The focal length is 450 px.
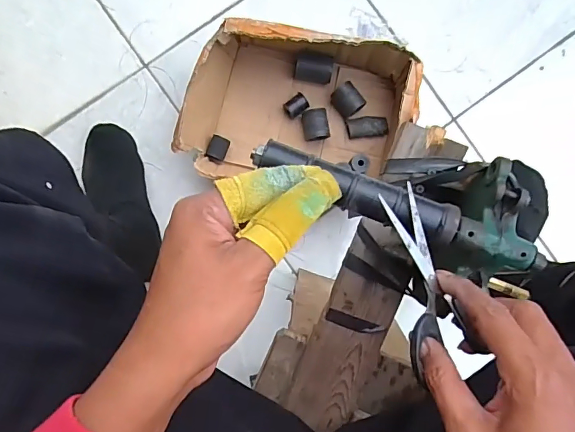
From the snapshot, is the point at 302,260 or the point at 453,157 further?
the point at 302,260

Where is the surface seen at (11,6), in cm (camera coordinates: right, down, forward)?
(-48.8, -36.9, 79.1)

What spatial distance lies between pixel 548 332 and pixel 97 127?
0.725m

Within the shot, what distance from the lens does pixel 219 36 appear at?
70.4cm

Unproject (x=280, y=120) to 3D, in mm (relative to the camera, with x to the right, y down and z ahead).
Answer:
(-13, -170, 801)

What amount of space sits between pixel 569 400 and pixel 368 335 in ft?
0.718

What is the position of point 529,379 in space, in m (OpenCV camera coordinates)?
(0.138, 0.093, 0.255)

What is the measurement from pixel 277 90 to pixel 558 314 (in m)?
0.549

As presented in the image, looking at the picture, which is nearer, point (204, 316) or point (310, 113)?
point (204, 316)

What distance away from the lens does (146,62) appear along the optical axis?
80.4 centimetres

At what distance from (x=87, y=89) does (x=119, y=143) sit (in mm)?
124

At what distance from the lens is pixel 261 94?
79.5 centimetres

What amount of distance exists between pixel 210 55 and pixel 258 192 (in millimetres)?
512

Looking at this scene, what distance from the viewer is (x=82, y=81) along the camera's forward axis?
80.0 centimetres

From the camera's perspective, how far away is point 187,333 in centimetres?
24.4

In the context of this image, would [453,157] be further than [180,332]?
Yes

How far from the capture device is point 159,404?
0.794 feet

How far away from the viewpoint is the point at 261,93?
2.606ft

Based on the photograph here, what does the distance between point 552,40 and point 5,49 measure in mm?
992

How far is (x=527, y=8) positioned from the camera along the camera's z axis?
2.722ft

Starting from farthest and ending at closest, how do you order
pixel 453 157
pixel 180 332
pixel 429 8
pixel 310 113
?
pixel 429 8 → pixel 310 113 → pixel 453 157 → pixel 180 332

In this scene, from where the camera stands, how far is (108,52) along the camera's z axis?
31.48 inches

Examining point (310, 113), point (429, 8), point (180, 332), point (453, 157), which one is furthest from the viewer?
point (429, 8)
